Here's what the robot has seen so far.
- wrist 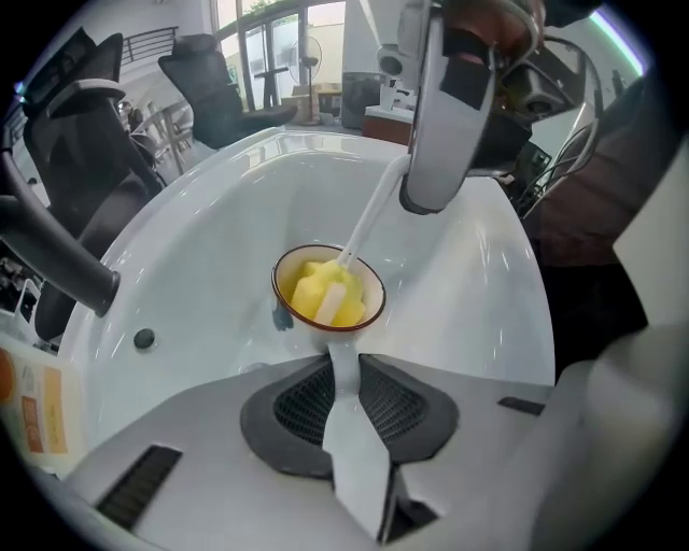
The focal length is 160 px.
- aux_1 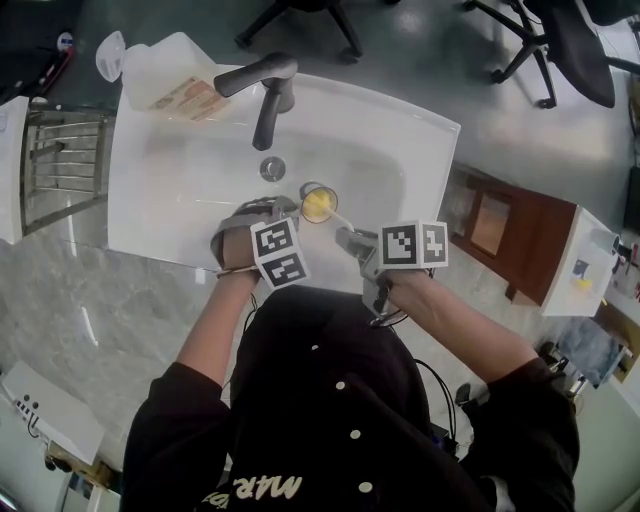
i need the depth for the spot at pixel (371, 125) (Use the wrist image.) About 59.5 centimeters.
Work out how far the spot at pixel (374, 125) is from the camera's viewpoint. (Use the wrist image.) It's about 59.3 centimeters away.
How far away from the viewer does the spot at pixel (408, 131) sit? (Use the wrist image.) Depth: 56.7 centimeters.
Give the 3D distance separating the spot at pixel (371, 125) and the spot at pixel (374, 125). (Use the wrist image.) 1.0 centimeters or so.
